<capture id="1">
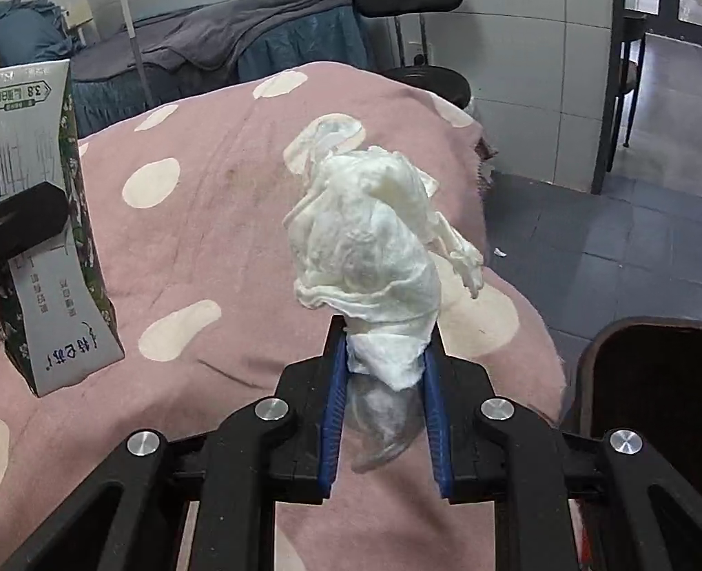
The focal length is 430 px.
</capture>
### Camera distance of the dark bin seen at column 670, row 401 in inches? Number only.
16.4

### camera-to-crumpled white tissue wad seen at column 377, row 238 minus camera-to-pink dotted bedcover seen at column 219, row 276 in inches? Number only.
-8.6

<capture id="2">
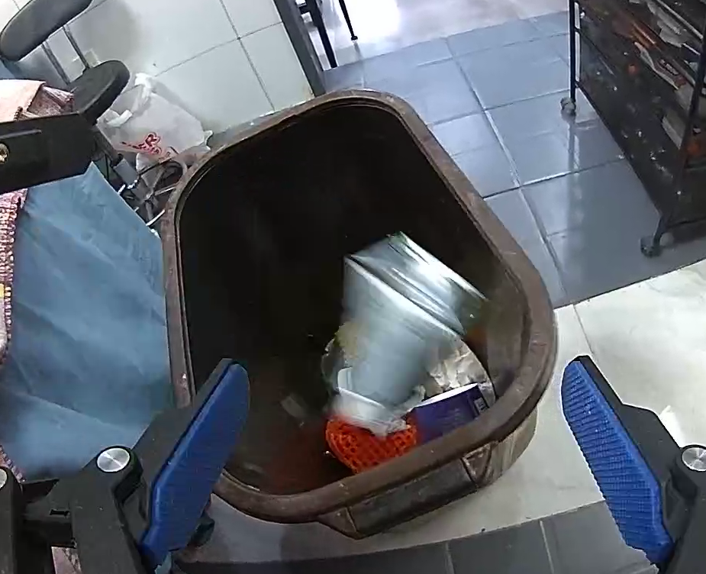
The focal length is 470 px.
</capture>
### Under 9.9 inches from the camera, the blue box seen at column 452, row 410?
no

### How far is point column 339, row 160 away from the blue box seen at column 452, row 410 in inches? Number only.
9.7

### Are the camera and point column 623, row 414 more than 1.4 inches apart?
yes

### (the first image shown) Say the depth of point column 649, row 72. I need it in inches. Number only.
83.7

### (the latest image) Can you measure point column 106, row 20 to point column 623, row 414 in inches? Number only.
57.5

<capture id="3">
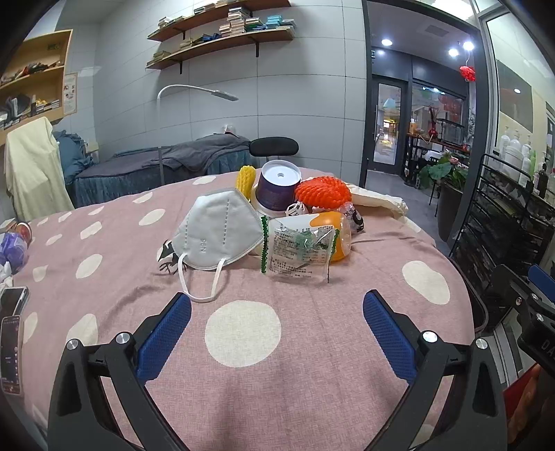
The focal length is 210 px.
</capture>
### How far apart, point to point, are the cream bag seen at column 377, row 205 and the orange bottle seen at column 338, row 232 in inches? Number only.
5.8

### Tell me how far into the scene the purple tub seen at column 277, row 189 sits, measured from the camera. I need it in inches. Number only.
12.4

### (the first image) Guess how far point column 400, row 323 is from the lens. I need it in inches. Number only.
4.2

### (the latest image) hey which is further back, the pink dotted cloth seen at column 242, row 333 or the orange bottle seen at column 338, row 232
orange bottle

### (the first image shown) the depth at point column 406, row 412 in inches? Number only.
4.5

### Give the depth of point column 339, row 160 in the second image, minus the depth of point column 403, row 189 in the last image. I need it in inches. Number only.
-107.8

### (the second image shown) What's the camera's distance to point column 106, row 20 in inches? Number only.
41.4

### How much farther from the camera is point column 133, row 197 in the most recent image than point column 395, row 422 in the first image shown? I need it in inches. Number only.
17.0

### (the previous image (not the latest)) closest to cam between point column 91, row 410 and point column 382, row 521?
point column 382, row 521

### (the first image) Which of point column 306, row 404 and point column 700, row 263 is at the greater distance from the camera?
point column 700, row 263

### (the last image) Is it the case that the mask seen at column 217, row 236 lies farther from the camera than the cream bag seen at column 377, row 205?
no

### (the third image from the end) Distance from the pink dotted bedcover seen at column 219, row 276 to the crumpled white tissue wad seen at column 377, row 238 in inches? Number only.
9.6

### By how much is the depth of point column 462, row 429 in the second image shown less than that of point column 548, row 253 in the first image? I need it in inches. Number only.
36.4

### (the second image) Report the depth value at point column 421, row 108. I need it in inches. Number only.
46.3

